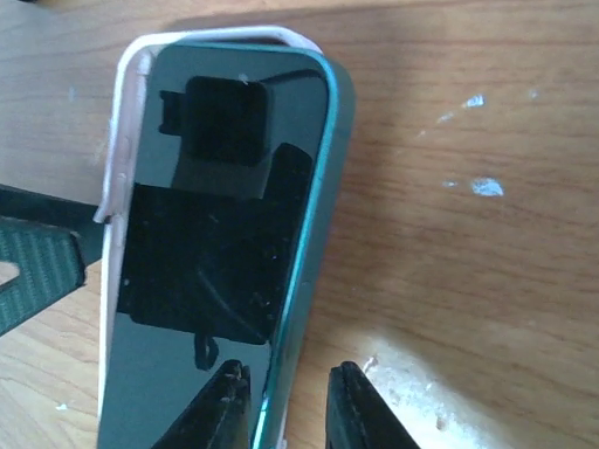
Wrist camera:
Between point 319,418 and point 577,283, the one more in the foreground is point 577,283.
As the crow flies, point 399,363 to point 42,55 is 0.197 m.
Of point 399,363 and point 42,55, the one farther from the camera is point 42,55.
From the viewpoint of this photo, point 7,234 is 0.114 m away.
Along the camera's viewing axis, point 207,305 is 0.120 m out.
